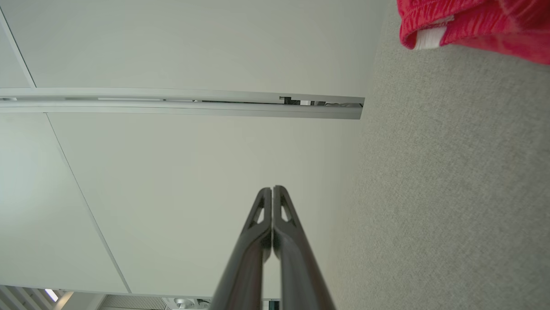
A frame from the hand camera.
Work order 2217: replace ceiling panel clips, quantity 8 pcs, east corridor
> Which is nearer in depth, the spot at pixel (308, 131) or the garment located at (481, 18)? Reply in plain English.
Looks like the garment located at (481, 18).
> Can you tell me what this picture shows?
A gripper with two dark, narrow fingers points toward a speckled grey surface with a piece of red fabric on it, with large pale panels beyond.
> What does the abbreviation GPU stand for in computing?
Graphics processing unit
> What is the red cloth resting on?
The red cloth is on the speckled grey surface.
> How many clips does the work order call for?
8 pcs
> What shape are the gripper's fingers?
They are long and slender, narrowing toward the tips.
